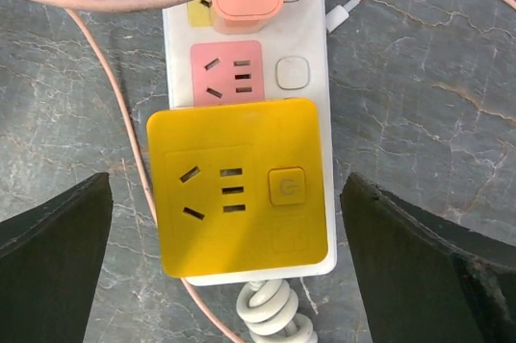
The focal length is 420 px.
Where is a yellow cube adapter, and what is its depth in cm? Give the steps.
Pixel: (237, 168)
Opposite edges: (155, 195), (323, 180)
Size in the image = sqrt((323 - 155)**2 + (195 - 180)**2) = 169 px
Real size ~ 5.8 cm
Distance = focal length * real size / size in the image = 420 * 5.8 / 169 = 14.4 cm
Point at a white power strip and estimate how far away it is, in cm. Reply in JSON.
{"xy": [291, 38], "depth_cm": 19.9}
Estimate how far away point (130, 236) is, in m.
0.23
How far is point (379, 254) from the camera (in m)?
0.11
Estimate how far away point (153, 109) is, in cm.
22.8
